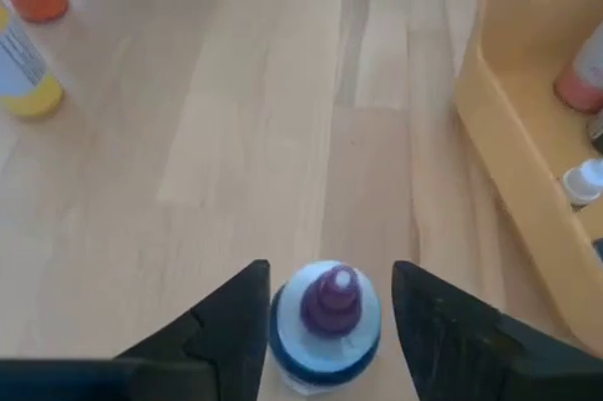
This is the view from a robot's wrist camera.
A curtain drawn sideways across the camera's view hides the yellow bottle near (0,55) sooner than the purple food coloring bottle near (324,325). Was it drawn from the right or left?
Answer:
left
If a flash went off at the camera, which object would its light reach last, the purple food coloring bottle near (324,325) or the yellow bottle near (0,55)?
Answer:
the yellow bottle
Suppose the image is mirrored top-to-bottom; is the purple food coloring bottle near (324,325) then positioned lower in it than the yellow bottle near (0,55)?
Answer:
no
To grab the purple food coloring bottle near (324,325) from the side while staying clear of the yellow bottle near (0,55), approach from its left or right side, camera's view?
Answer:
right
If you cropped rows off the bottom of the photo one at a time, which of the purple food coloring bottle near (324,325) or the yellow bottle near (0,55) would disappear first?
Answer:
the purple food coloring bottle
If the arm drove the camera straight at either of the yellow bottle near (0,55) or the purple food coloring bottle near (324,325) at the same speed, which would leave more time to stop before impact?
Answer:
the yellow bottle
